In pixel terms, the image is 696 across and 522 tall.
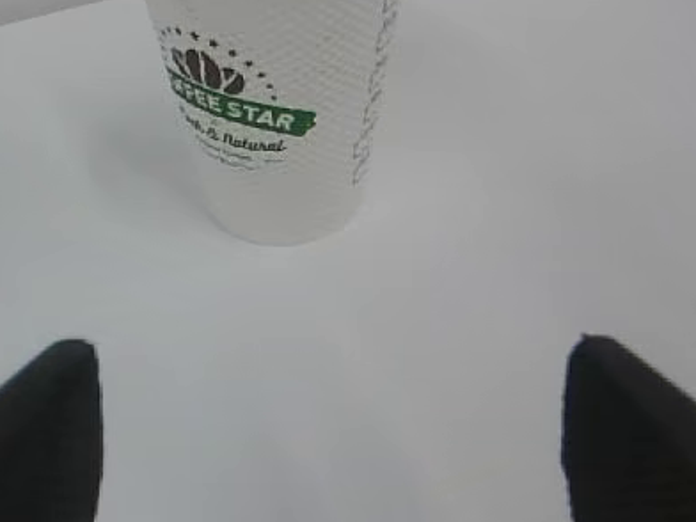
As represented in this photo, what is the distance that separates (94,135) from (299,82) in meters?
0.134

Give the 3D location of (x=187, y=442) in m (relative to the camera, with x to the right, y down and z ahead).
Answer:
(-0.044, 0.050, 0.246)

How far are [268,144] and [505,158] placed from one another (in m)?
0.112

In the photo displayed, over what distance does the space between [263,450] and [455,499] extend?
0.053 meters

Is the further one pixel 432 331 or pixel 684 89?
pixel 684 89

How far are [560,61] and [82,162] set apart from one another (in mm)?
207

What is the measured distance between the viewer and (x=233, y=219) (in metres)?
0.294

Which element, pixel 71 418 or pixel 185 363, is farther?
pixel 185 363

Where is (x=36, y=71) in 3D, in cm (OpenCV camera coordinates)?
(-13.6, -8.3, 37.3)

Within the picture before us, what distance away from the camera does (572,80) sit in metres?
0.370

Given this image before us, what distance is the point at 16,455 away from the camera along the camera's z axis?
0.092m

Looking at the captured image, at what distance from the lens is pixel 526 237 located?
0.995ft

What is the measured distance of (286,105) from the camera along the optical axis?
0.247m

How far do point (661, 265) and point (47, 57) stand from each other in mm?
269

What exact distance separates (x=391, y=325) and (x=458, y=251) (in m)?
0.041

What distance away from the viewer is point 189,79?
0.818 ft

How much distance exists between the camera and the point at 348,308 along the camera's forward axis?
0.919 feet

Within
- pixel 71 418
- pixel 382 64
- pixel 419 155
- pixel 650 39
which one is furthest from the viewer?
pixel 650 39

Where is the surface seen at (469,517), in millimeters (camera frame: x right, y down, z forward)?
(31, 65, 232)

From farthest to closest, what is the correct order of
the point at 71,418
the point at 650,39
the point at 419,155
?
the point at 650,39 > the point at 419,155 > the point at 71,418

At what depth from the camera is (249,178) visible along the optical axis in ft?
0.895

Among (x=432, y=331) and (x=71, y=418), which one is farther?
(x=432, y=331)

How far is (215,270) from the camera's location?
29.1 centimetres
